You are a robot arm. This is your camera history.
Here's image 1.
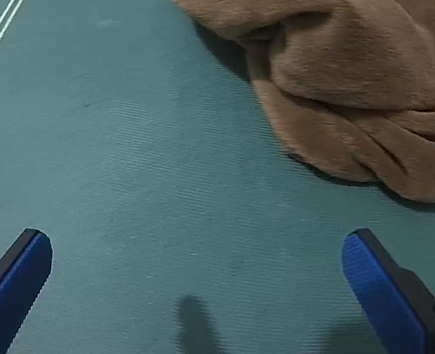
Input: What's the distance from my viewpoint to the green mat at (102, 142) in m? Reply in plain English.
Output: The distance between the lens and the green mat at (102, 142) is 0.215 m.
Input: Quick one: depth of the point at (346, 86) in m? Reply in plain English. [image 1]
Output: In camera coordinates, the point at (346, 86) has a depth of 0.179 m.
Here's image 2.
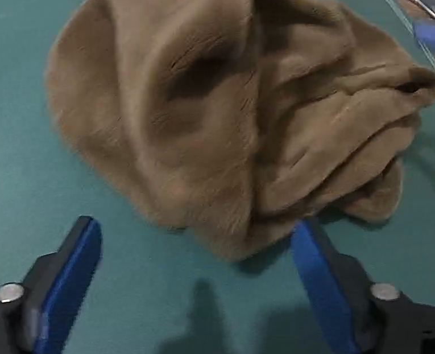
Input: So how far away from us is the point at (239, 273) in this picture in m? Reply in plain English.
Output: The point at (239, 273) sits 0.235 m from the camera.
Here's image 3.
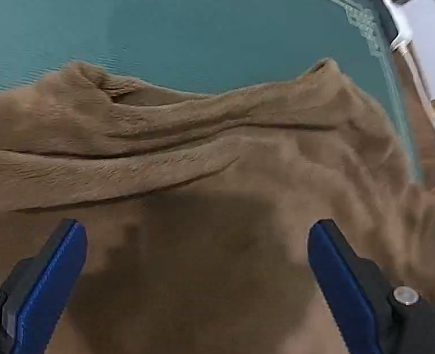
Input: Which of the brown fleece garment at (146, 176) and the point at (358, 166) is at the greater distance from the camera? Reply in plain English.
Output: Depth comparison of the brown fleece garment at (146, 176) and the point at (358, 166): the farther is the point at (358, 166).
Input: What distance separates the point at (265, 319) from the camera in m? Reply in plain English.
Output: The distance between the lens and the point at (265, 319) is 0.232 m.
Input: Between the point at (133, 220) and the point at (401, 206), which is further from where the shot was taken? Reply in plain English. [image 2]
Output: Out of the point at (401, 206) and the point at (133, 220), the one further from the camera is the point at (401, 206).
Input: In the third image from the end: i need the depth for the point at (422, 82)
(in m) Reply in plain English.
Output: Seen from the camera, the point at (422, 82) lies at a depth of 0.178 m.
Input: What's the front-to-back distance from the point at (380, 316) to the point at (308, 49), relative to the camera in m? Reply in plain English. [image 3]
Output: The extra depth of the point at (308, 49) over the point at (380, 316) is 0.272 m.
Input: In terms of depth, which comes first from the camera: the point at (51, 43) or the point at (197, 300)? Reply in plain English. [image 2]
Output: Out of the point at (51, 43) and the point at (197, 300), closest to the camera is the point at (197, 300).
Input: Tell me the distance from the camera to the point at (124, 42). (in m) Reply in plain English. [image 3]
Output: Looking through the camera, the point at (124, 42) is about 0.230 m away.
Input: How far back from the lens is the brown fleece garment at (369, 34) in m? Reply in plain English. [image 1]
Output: In camera coordinates, the brown fleece garment at (369, 34) has a depth of 0.159 m.
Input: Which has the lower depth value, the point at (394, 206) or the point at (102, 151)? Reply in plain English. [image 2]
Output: Between the point at (394, 206) and the point at (102, 151), the one that comes first in depth is the point at (102, 151).
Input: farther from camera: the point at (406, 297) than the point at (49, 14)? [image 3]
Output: No
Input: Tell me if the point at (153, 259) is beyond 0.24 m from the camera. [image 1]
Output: No
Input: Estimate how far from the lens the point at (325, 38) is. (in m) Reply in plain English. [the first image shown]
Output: The camera sees the point at (325, 38) at a depth of 0.162 m.
